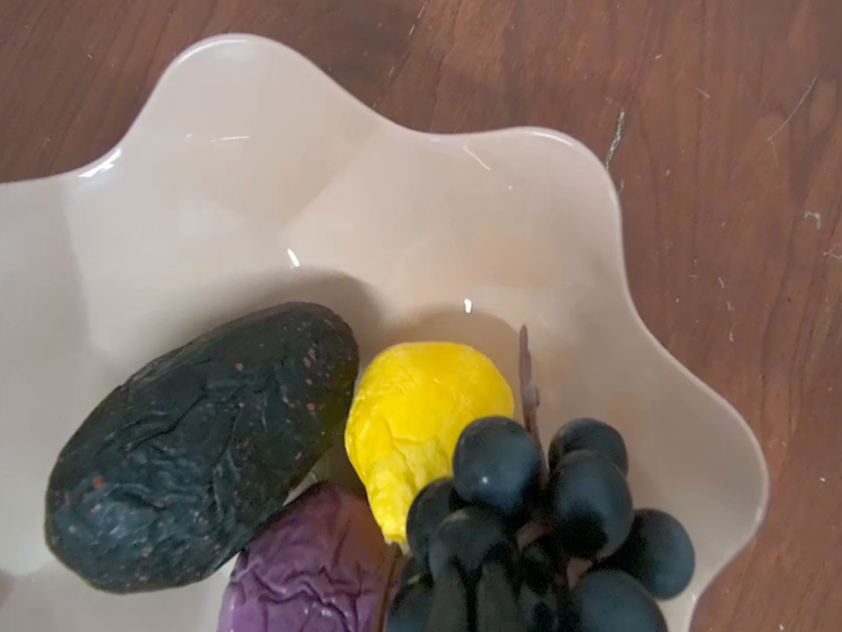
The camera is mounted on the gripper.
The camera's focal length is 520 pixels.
Can you confirm whether the dark avocado is wider than 13cm?
A) No B) Yes
A
To get the dark avocado over to the small yellow lemon-like fruit at (416,419), would it have to go right or left in the image?
A) right B) left
A
Quick one: in the image, is the dark avocado down or up from the purple round fruit at (295,630)?
A) down B) up
B
If the robot picked up the purple round fruit at (295,630), which way would it have to carry it in the image to reach the small yellow lemon-like fruit at (416,419), down or up?
A) down B) up
B
